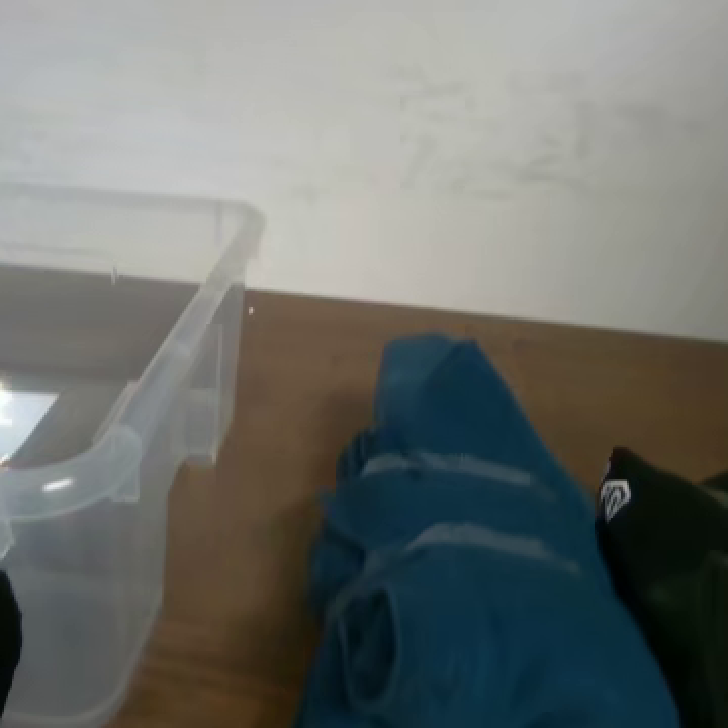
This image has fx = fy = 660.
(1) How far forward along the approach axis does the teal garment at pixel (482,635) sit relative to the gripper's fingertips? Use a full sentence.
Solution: Along the gripper's pointing direction, the teal garment at pixel (482,635) lies ahead of the fingertips by 0.076 metres.
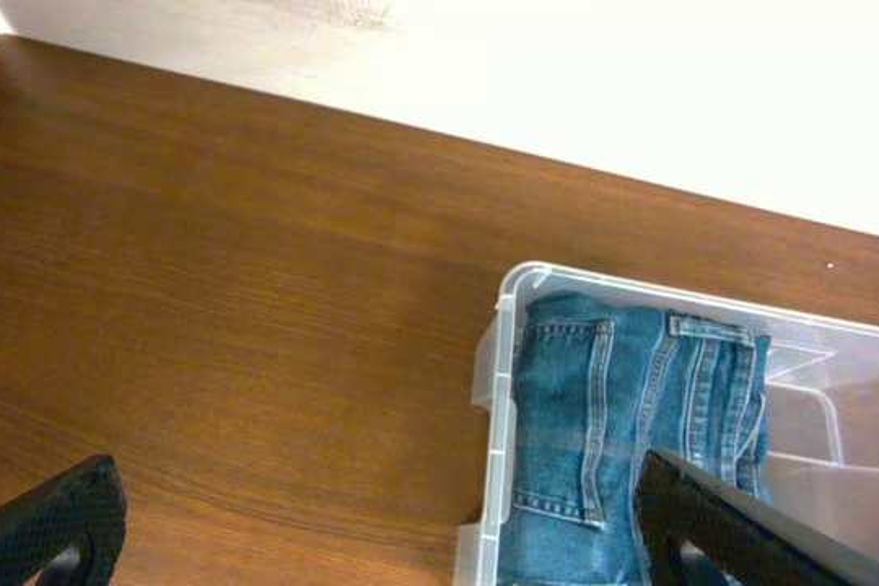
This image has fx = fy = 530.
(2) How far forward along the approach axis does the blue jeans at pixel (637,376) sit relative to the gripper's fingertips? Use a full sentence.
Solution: Along the gripper's pointing direction, the blue jeans at pixel (637,376) lies ahead of the fingertips by 0.248 metres.
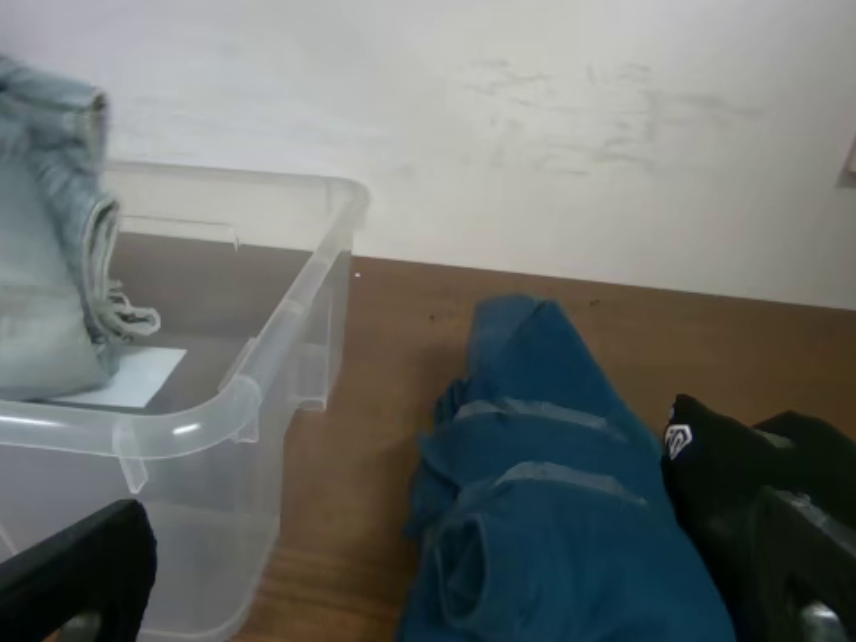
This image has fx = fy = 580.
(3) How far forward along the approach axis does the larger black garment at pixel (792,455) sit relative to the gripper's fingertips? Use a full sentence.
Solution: Along the gripper's pointing direction, the larger black garment at pixel (792,455) lies ahead of the fingertips by 0.177 metres.
